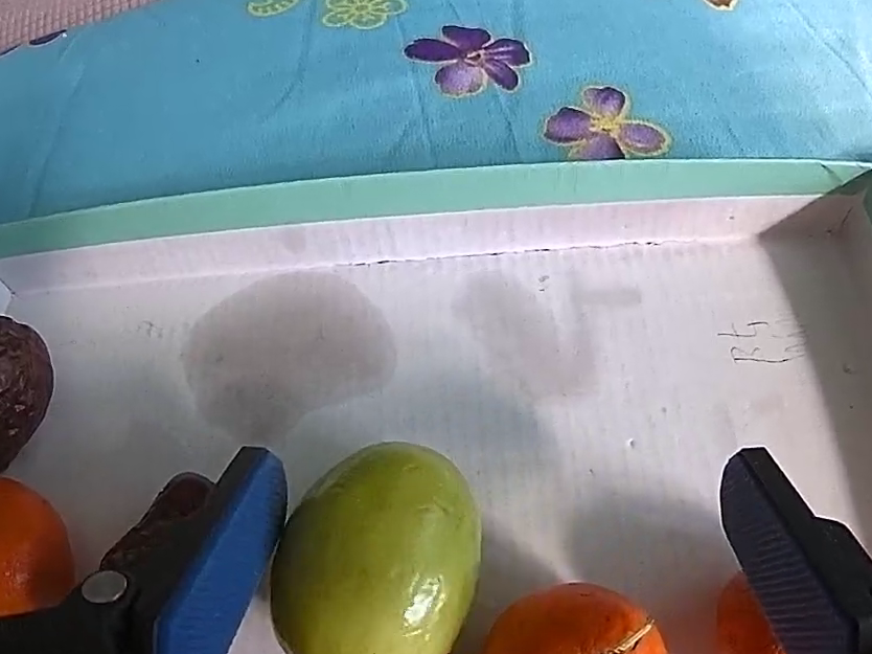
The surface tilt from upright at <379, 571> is 80 deg.
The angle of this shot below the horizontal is 59 deg.
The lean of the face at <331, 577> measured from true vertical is 76 deg.
